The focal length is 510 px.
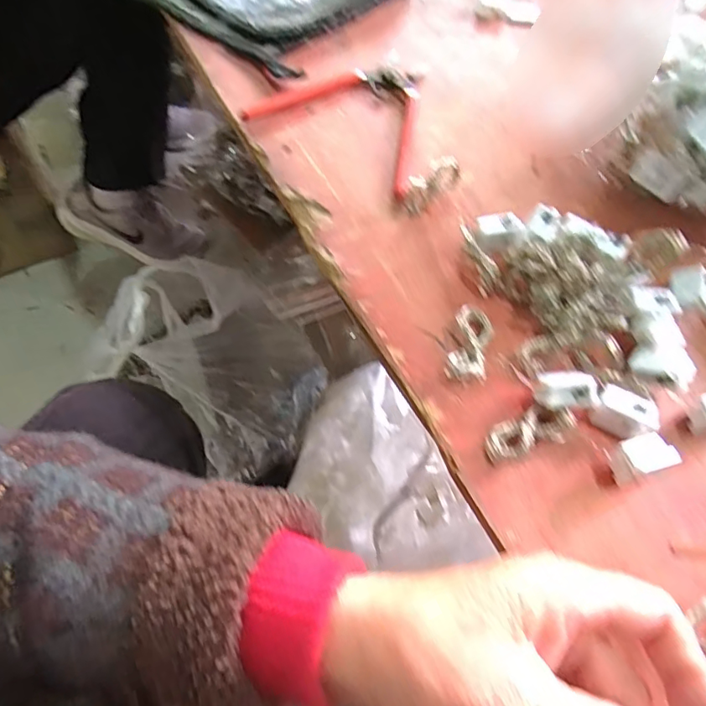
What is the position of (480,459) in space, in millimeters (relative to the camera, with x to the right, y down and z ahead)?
(65, 55, 261)

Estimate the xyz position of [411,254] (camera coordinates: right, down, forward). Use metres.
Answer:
(0.037, -0.062, 0.322)

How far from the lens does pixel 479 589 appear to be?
17.3 cm

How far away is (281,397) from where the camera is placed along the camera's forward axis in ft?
2.469

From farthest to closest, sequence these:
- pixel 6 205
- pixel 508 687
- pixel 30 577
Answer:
pixel 6 205
pixel 30 577
pixel 508 687

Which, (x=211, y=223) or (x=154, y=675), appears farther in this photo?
(x=211, y=223)

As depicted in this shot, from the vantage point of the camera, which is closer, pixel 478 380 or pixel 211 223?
pixel 478 380

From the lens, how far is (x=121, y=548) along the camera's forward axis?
0.204m

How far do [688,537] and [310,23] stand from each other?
45.7cm

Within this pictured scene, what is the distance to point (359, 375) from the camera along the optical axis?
2.567 feet

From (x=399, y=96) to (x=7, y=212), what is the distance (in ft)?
2.674

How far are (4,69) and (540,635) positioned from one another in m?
0.905

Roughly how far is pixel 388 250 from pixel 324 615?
21.6 cm

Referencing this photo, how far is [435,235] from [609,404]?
0.148m

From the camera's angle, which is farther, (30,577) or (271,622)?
(30,577)

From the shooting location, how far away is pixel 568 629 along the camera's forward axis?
172 millimetres

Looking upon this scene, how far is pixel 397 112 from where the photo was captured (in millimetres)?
390

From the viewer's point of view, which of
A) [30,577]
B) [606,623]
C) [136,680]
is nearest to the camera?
[606,623]

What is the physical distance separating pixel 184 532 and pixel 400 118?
1.072 feet

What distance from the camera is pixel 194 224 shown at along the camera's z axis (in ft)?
3.280

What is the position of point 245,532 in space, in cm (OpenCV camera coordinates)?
(-4.1, 6.9, 19.7)

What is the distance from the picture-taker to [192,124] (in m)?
1.088

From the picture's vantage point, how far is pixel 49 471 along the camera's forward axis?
0.741ft
